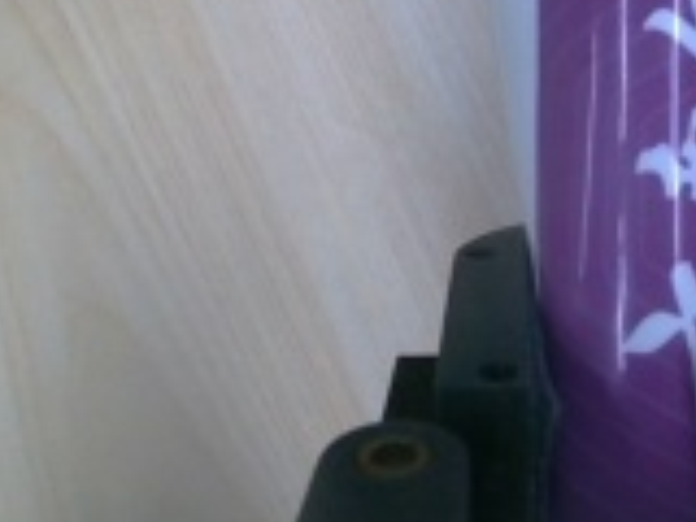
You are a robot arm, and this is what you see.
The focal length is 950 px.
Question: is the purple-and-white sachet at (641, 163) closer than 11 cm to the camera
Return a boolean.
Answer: true

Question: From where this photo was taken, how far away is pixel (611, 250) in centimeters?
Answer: 7.6 cm

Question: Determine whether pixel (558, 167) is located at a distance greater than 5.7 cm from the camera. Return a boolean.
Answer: true

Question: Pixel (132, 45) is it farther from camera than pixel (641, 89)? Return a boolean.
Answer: true

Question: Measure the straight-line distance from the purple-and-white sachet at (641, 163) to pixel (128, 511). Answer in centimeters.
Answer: 11.6 cm

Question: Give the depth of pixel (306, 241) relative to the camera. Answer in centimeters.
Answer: 16.6 cm

